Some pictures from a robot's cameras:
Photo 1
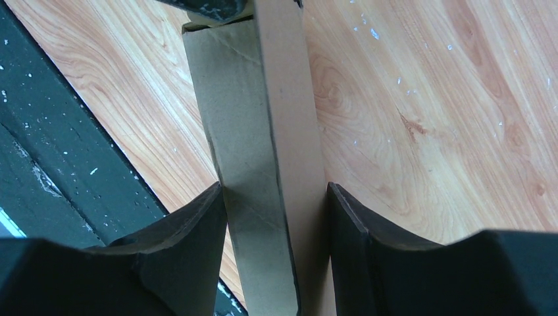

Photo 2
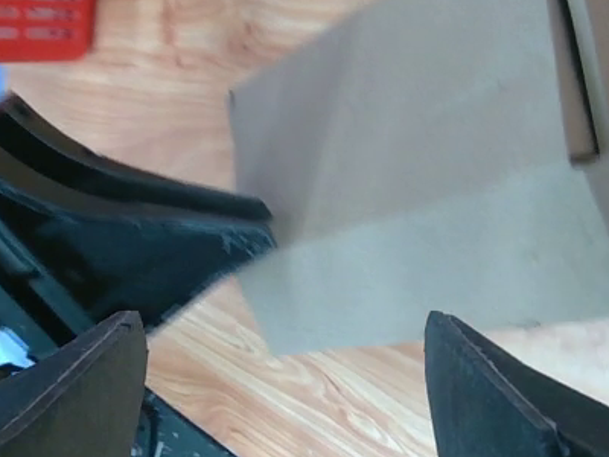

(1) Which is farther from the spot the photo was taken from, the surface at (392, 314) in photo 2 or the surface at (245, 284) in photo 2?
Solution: Seen from the camera, of the surface at (392, 314) in photo 2 and the surface at (245, 284) in photo 2 the further one is the surface at (245, 284) in photo 2.
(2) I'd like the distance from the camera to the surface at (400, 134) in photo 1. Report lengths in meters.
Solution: The camera's distance to the surface at (400, 134) in photo 1 comes out to 0.213 m.
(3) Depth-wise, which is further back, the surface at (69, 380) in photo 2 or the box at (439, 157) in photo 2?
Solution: Out of the surface at (69, 380) in photo 2 and the box at (439, 157) in photo 2, the one further from the camera is the box at (439, 157) in photo 2.
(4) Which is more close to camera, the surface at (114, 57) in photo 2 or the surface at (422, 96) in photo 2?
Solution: Of the two, the surface at (114, 57) in photo 2 and the surface at (422, 96) in photo 2, the one nearest the camera is the surface at (422, 96) in photo 2.
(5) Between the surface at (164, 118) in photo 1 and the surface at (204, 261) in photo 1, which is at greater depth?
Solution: Ranking the surface at (164, 118) in photo 1 and the surface at (204, 261) in photo 1 by depth, the farther comes out as the surface at (164, 118) in photo 1.
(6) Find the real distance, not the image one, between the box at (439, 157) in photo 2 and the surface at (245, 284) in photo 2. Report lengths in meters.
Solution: The surface at (245, 284) in photo 2 lies at a distance from the box at (439, 157) in photo 2 of about 0.125 m.
